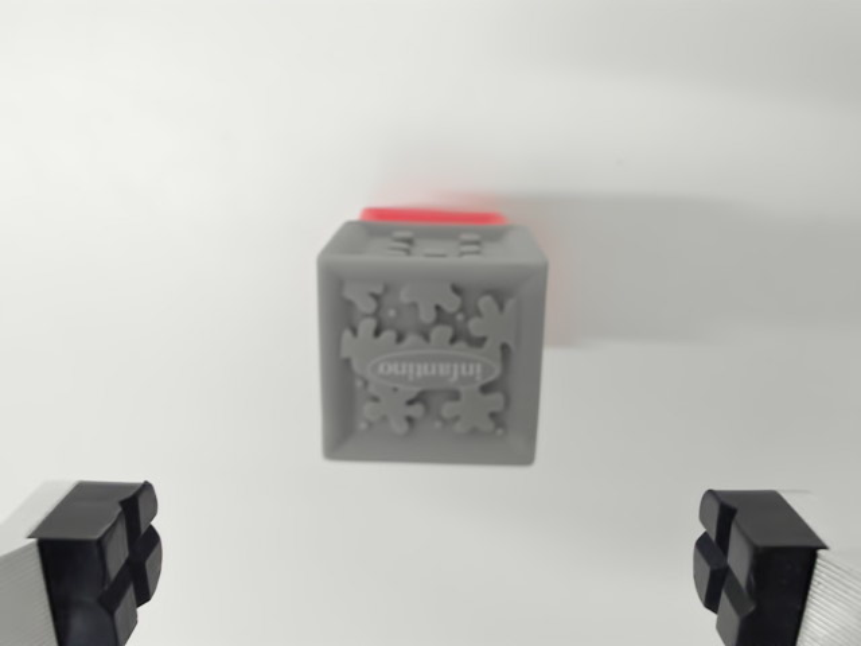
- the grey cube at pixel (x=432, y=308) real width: 5 centimeters.
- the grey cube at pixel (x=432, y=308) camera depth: 16 centimeters.
